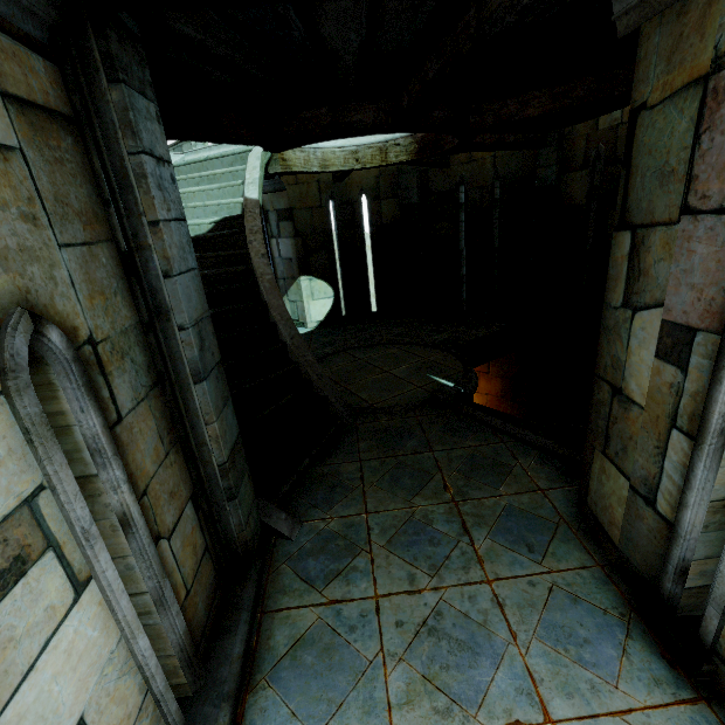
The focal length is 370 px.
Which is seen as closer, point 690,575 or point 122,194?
point 122,194

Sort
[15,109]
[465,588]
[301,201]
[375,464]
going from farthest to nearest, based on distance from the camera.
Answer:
[301,201] > [375,464] > [465,588] > [15,109]

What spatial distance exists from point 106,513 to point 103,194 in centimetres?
171

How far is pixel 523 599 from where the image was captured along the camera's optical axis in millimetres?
2922

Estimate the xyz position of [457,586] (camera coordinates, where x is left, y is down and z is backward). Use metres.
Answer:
(-0.78, 1.84, -3.07)

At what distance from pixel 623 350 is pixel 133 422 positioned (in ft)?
10.9

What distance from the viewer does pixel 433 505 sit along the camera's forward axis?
395 cm

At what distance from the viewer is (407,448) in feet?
16.3

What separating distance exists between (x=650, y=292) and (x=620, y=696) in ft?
8.28

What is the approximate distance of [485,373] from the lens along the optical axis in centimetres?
1096

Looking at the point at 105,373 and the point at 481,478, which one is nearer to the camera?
the point at 105,373

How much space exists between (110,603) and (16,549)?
62 centimetres

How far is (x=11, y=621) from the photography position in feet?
4.15

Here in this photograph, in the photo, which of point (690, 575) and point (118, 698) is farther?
point (690, 575)

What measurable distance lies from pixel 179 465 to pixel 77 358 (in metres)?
1.18

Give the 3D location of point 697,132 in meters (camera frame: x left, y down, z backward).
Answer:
(-1.77, -1.22, -2.00)

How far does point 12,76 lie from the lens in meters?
1.57

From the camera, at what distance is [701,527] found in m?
2.26

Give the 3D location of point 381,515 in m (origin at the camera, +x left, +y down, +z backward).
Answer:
(-0.20, 1.59, -3.89)

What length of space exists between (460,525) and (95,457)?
10.3ft

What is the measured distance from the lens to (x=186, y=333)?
8.46 feet

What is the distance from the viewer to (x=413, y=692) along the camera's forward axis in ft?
7.93

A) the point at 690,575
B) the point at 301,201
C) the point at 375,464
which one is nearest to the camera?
the point at 690,575
